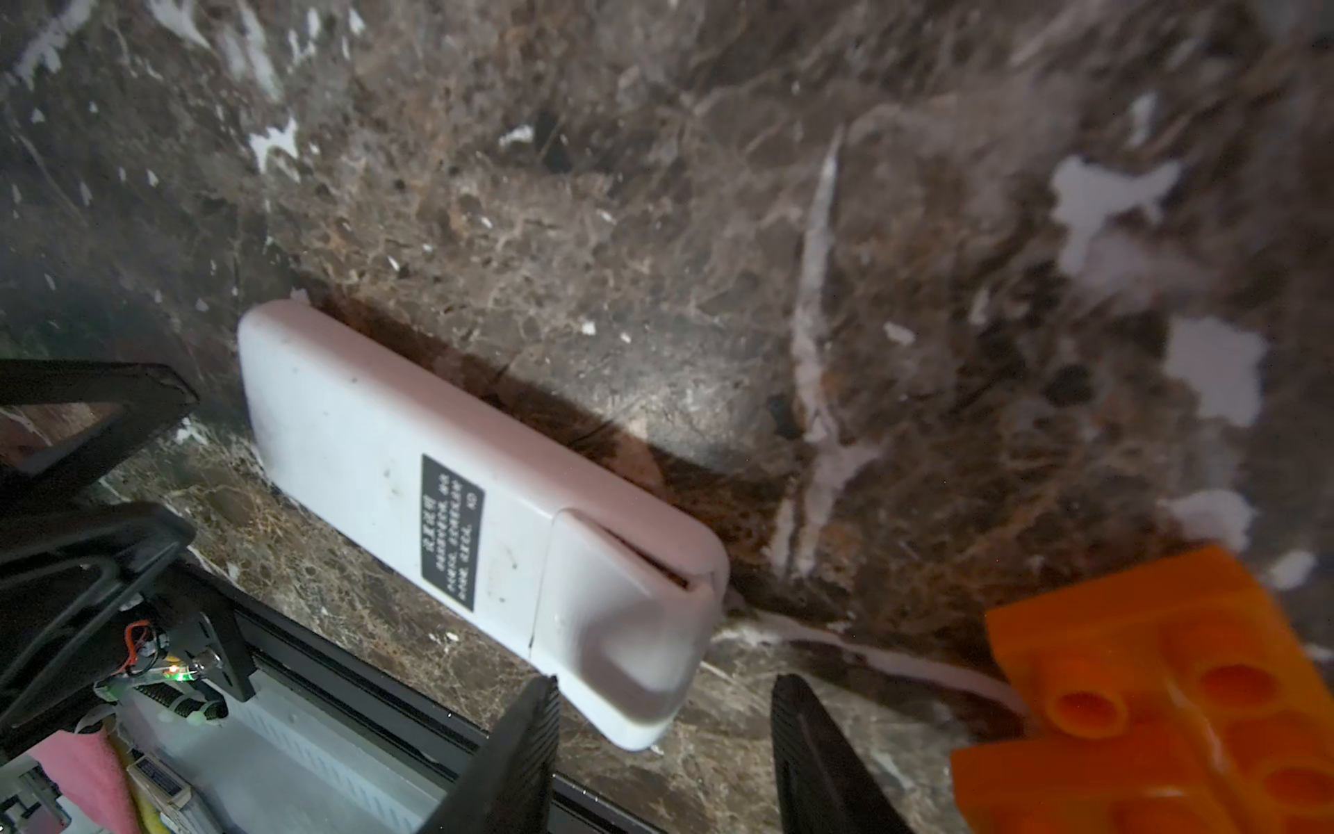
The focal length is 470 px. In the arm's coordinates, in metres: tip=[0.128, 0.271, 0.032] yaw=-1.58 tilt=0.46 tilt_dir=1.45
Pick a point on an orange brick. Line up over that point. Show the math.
Orange brick: at (1155, 687)
Going straight down, the gripper lands at: (656, 701)
Error right in the picture ≈ 0.072 m
Error up in the picture ≈ 0.029 m
Picture right, in the arm's axes = (cos(yaw), sin(yaw)) = (cos(-1.58), sin(-1.58)) = (-0.009, -1.000)
Picture up, in the arm's axes = (-sin(yaw), cos(yaw)) = (1.000, -0.009)
Move = error right × picture right + error up × picture up = 0.072 × (-0.009, -1.000) + 0.029 × (1.000, -0.009) = (0.028, -0.072) m
Target = tip + move = (0.128, 0.271) + (0.028, -0.072) = (0.156, 0.199) m
Distance to move = √(0.028² + (-0.072)²) = 0.077 m
Already lined up (within 0.02 m)? 0.077 ≥ 0.02, so no
